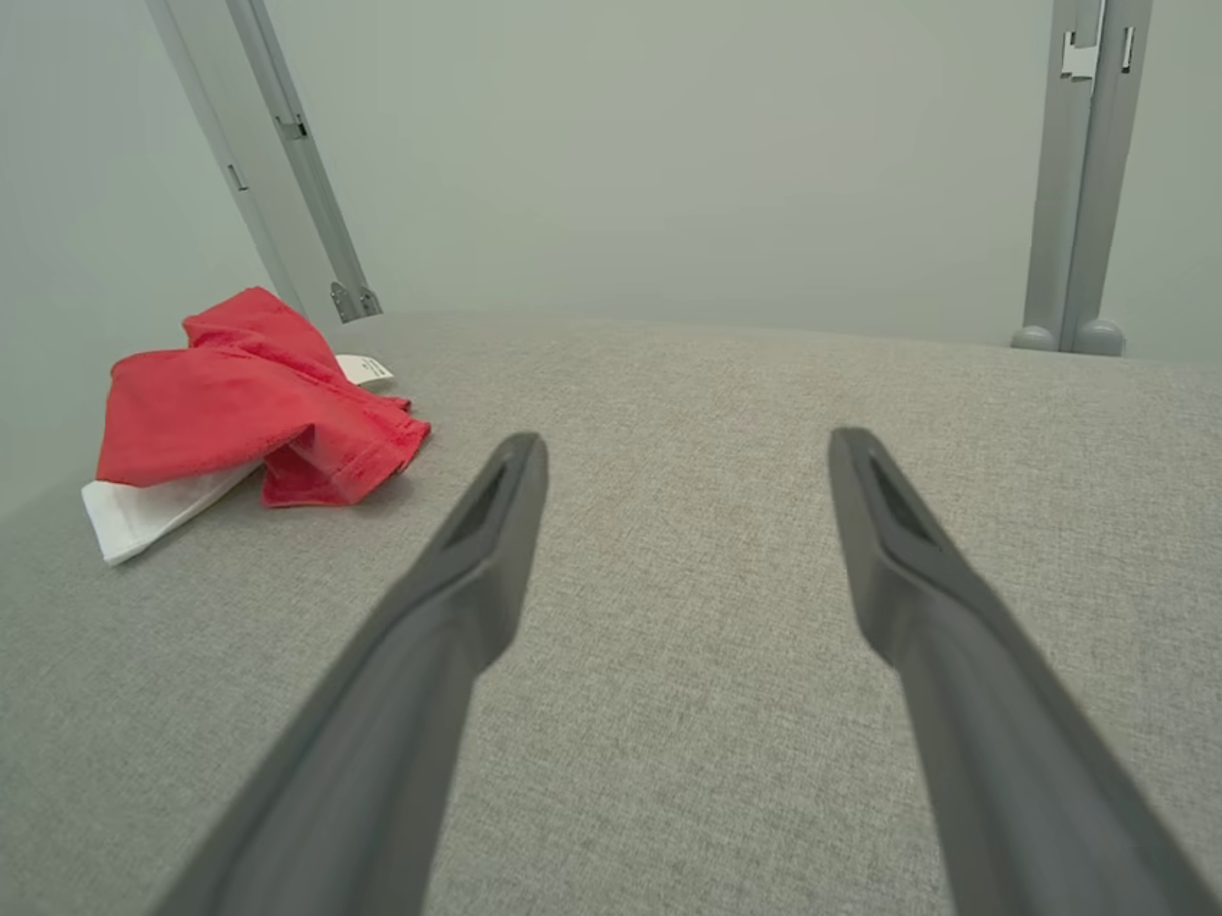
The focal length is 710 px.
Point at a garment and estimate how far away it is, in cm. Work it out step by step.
Location: (230, 401)
Endpoints: (112, 374), (419, 420)
Apparent size = sqrt((419 - 112)^2 + (420 - 374)^2) = 310 px
Actual size: about 17.2 cm
Depth = focal length * actual size / apparent size = 710 * 17.2 / 310 = 39.4 cm
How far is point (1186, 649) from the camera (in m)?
0.220
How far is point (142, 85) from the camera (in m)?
0.819
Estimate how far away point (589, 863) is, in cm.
20.2
